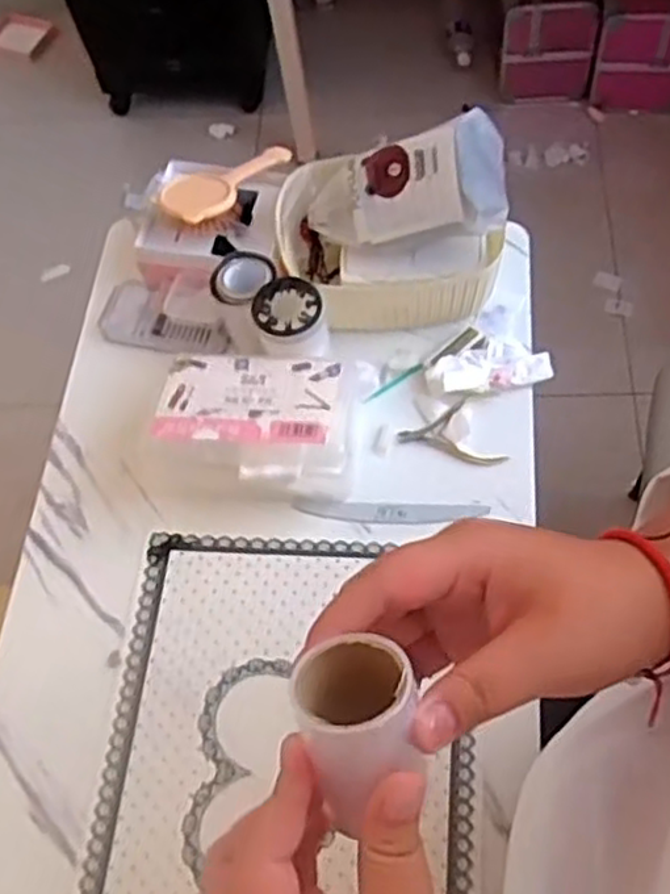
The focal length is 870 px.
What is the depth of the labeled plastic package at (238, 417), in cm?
74.0
